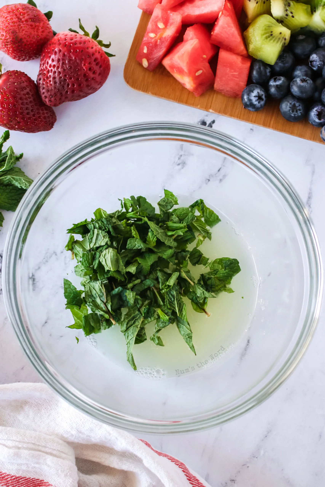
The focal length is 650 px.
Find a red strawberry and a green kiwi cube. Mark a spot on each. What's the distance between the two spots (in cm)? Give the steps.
Red strawberry: at (72, 67), depth ≈ 37.3 cm
Green kiwi cube: at (266, 38), depth ≈ 37.6 cm
Offset across the image ≈ 11.4 cm
Depth offset = 37.6 - 37.3 = 0.3 cm
Distance = √(offset across the image² + depth offset²) = √(11.4² + 0.3²) = 11.4 cm
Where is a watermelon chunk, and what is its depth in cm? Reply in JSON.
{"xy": [159, 37], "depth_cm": 38.7}
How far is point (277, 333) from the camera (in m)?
0.377
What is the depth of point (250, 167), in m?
0.379
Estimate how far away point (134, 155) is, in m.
0.384
